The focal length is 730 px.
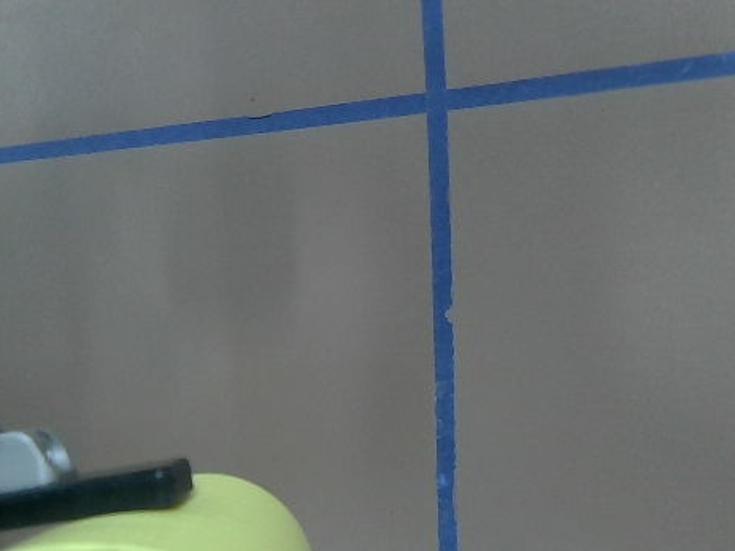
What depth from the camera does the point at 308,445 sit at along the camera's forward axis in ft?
1.227

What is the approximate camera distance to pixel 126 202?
1.332 ft

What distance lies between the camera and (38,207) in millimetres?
424

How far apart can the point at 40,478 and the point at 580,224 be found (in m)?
0.251

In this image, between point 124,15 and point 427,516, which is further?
point 124,15

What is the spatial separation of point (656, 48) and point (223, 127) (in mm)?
211

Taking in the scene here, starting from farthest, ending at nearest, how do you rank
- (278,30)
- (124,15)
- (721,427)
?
1. (124,15)
2. (278,30)
3. (721,427)

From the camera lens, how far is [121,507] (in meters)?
0.157

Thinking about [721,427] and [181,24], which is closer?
[721,427]

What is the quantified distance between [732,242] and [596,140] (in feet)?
0.233

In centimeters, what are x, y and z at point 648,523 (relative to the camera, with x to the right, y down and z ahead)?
(12.3, 10.9, 32.6)

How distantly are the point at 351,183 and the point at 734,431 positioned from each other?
20.4cm

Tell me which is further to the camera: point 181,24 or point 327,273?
point 181,24

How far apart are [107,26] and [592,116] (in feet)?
0.875

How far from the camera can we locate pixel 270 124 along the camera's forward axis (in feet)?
1.247

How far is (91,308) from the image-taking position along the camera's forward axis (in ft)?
1.357

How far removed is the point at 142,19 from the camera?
40.2 cm

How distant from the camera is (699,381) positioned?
0.321 metres

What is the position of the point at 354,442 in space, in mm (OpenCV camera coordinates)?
(-6, 84, 367)

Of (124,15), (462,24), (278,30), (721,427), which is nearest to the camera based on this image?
(721,427)

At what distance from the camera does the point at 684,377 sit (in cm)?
32.2

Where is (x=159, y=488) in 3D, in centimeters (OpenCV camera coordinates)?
(-4.6, 4.7, 15.8)

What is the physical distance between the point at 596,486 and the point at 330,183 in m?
0.190
